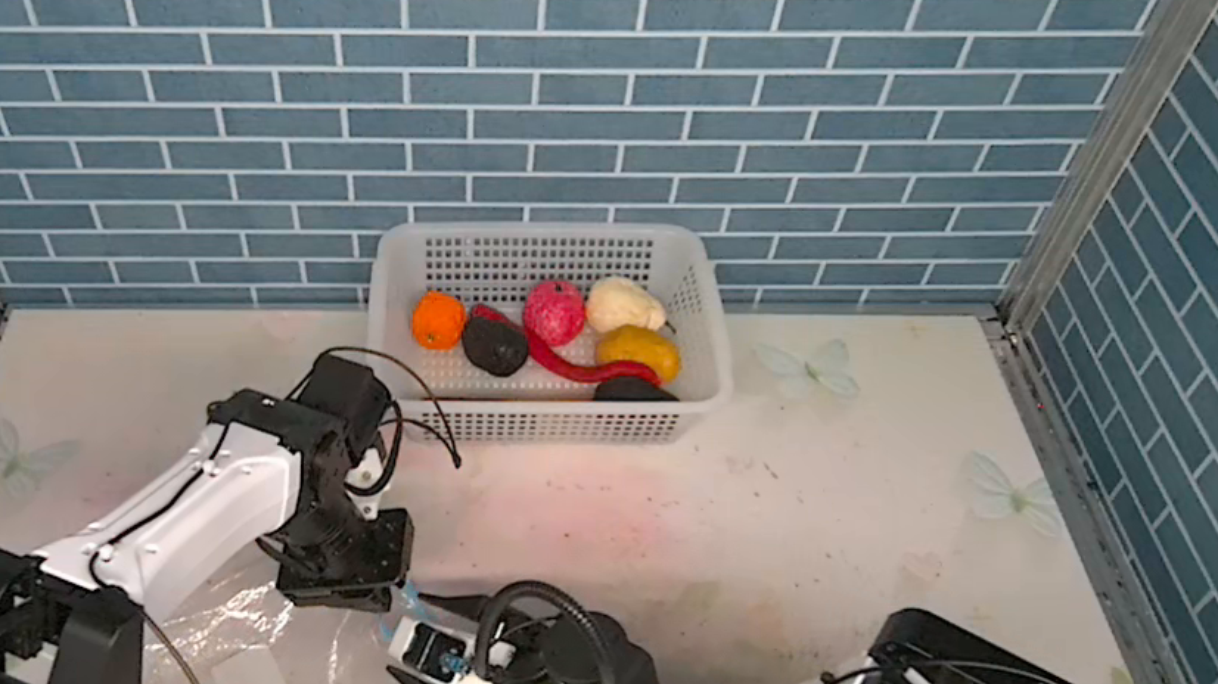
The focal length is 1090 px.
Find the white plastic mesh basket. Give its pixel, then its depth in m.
(437, 394), 1.163 m
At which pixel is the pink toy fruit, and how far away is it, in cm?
(555, 310), 115.6 cm
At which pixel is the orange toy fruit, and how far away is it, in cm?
(437, 320), 116.1 cm
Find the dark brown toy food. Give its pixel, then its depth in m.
(496, 345), 1.136 m
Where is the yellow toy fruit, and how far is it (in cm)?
(620, 344), 112.5 cm
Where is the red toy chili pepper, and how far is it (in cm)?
(612, 370), 110.7 cm
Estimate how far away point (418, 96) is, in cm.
105.2
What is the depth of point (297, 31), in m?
1.005
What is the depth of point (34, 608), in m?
0.529
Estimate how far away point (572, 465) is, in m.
1.092
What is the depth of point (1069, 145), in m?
1.111
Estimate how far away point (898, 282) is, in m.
1.252
